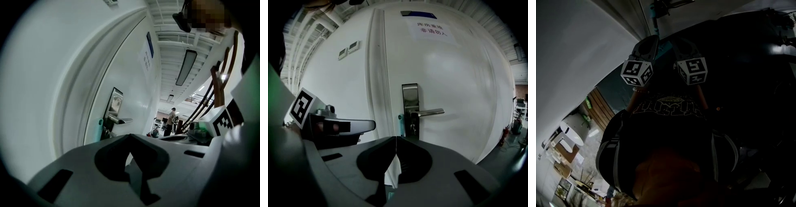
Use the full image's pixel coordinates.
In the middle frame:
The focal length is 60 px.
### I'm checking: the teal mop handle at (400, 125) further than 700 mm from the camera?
no

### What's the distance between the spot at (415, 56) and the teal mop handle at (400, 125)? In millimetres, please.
about 352 mm

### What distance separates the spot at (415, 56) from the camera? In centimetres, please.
about 25.0 cm

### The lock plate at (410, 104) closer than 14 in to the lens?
yes

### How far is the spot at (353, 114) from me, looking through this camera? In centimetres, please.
about 33.6 cm

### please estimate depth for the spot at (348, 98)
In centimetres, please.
about 32.8 cm

